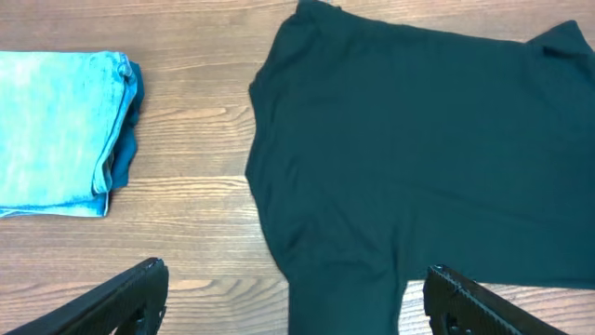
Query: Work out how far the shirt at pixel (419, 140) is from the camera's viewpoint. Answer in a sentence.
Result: The range from the camera to the shirt at pixel (419, 140) is 510 mm.
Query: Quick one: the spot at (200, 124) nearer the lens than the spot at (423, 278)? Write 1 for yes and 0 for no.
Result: 0
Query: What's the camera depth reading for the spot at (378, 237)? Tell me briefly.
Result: The depth at the spot at (378, 237) is 468 mm.
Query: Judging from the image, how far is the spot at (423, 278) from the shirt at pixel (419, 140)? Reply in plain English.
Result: Straight-line distance, the spot at (423, 278) to the shirt at pixel (419, 140): 222 mm.
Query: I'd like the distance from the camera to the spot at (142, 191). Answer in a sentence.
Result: Measured from the camera, the spot at (142, 191) is 494 mm away.
